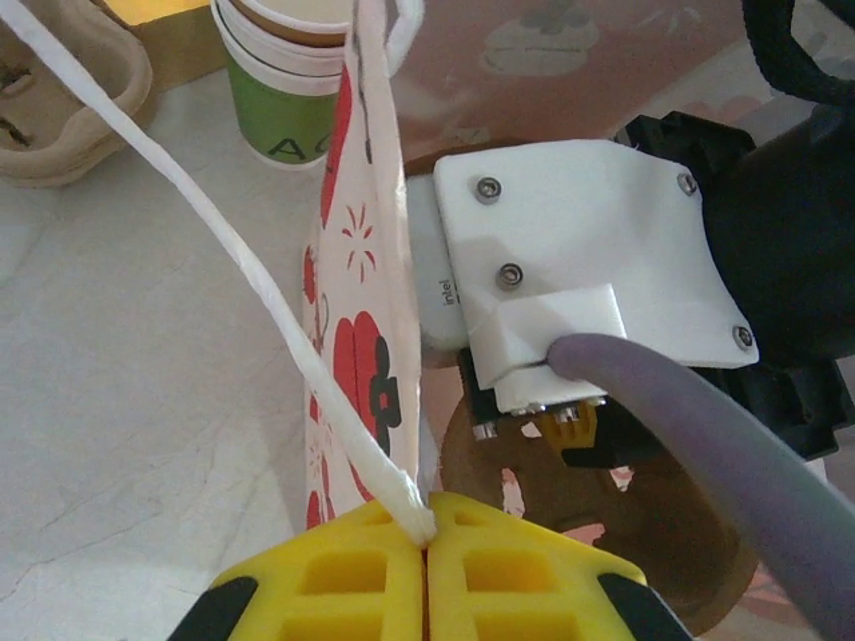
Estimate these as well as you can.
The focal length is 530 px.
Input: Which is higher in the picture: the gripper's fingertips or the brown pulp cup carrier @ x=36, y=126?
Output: the brown pulp cup carrier @ x=36, y=126
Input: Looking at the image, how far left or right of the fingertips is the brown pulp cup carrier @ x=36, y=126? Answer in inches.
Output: 8.7 left
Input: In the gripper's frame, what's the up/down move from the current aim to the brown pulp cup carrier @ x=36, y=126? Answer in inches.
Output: 1.7 up
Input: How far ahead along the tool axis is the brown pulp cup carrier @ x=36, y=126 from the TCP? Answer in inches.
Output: 9.8
